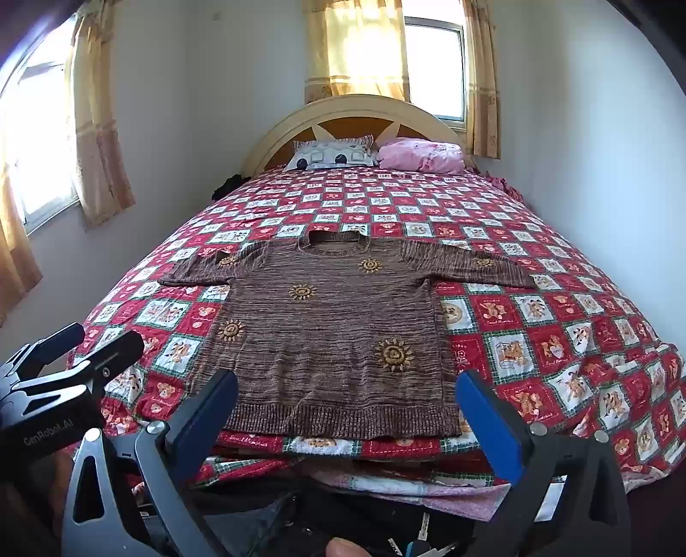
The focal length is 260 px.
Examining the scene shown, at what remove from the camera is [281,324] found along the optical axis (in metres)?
0.438

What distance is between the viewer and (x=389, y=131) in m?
1.665

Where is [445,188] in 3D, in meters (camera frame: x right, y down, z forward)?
(0.486, -0.519, 1.146)

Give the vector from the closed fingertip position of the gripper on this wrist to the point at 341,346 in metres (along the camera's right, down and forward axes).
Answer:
(-0.007, 0.041, 0.265)

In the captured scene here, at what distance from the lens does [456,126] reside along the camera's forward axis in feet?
5.323

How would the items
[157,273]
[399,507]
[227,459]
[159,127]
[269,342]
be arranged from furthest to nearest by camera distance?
[159,127] > [157,273] > [269,342] > [227,459] > [399,507]

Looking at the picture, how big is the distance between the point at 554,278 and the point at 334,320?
0.549m

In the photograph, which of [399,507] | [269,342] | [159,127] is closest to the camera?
[399,507]

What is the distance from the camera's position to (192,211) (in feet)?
6.286

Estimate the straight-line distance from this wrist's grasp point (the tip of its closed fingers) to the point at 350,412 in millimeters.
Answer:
212

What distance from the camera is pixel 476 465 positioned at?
25.0 cm

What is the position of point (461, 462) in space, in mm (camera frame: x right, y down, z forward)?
(146, 210, 258)

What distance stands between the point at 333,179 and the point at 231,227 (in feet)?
2.244

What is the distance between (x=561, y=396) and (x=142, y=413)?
25.68 inches

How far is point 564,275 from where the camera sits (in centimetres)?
51.5

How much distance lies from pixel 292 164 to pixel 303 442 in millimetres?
1752

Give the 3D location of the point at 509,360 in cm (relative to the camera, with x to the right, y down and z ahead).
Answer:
(25.5, 10.2, 34.2)

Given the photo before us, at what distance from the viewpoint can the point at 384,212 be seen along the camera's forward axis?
866mm

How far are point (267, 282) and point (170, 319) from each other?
231 mm

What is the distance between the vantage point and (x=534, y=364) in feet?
1.078

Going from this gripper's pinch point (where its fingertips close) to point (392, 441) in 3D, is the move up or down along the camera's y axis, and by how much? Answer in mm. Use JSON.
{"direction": "down", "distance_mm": 135}

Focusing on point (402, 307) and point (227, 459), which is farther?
point (402, 307)

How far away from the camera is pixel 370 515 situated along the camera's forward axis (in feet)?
0.749

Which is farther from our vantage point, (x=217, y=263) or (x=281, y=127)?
(x=281, y=127)

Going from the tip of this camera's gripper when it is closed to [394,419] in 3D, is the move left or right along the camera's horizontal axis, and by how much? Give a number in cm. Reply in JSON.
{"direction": "right", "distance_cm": 5.9}

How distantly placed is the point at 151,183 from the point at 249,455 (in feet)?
6.411

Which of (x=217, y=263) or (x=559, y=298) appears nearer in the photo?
(x=559, y=298)
